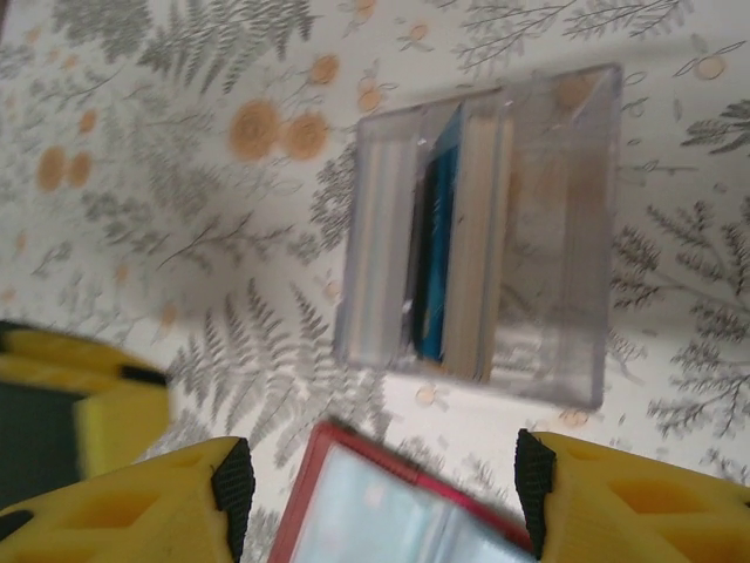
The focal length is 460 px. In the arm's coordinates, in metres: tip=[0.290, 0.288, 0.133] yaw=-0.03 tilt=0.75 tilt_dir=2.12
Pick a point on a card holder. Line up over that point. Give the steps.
Card holder: pixel (477, 270)
Going straight down, the gripper lands at: (504, 403)
Offset right in the picture ≈ 0.008 m (as if seen from straight overhead; perspective puts the point's pixel left of the landing spot)
Offset up in the picture ≈ 0.046 m
Picture right, in the arm's axes = (cos(yaw), sin(yaw)) = (cos(-0.03), sin(-0.03)) = (1.000, -0.030)
Picture up, in the arm's axes = (-sin(yaw), cos(yaw)) = (0.030, 1.000)
Move = offset right × picture right + offset up × picture up = 0.008 × (1.000, -0.030) + 0.046 × (0.030, 1.000) = (0.009, 0.046) m
New position = tip + move = (0.290, 0.288) + (0.009, 0.046) = (0.299, 0.334) m
Length of the move = √(0.009² + 0.046²) = 0.047 m
Already lined up (within 0.02 m)? 0.047 ≥ 0.02, so no
